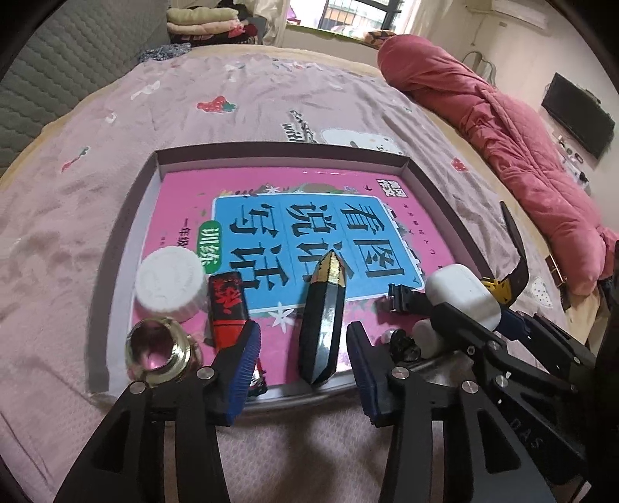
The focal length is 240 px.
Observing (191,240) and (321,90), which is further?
(321,90)

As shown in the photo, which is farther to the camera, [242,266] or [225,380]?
[242,266]

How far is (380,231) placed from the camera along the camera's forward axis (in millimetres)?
212

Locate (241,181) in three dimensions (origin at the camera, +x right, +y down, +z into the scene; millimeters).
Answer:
(-63, -82, 219)

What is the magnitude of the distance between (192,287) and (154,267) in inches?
1.25

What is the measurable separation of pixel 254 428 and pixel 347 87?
27.27 inches

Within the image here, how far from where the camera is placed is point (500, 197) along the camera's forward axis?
38.2 centimetres

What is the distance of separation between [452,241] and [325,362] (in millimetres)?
189

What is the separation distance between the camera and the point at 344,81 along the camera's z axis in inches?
20.54

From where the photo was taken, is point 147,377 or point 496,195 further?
point 496,195

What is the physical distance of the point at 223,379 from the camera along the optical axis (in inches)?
2.90

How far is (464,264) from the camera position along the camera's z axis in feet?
0.66

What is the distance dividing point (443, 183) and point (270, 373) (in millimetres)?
360

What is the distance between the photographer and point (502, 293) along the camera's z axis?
0.13 meters

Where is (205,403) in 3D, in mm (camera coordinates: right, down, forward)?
(-31, 43, 61)

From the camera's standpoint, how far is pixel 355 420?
12.8 cm

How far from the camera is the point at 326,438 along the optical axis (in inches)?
4.71

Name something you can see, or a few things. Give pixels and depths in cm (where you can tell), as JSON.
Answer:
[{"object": "shallow grey tray", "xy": [116, 248], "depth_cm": 13.1}, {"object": "red quilt", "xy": [503, 128]}, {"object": "white ribbed cap", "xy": [170, 290], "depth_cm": 12.6}, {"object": "case", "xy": [462, 294], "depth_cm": 12.7}, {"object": "brass ring", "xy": [157, 356]}, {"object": "pink book", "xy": [271, 217], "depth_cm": 19.7}]
